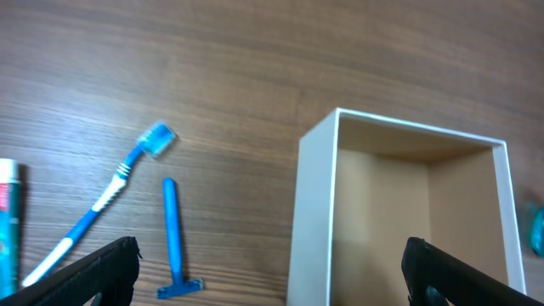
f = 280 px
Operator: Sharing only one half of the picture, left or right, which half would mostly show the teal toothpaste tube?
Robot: left
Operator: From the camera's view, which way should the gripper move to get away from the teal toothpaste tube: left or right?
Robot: right
